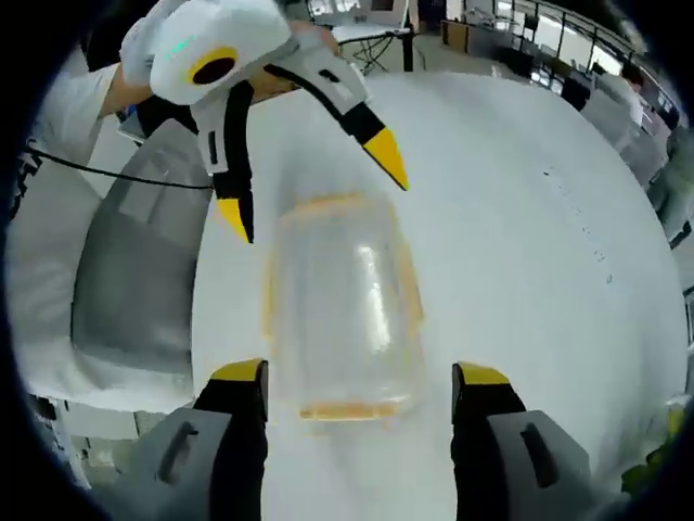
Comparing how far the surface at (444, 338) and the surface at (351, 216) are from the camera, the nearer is the surface at (444, 338).
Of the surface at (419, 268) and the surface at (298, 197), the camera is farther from the surface at (298, 197).
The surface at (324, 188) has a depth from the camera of 307mm.
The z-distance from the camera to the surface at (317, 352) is 217mm.
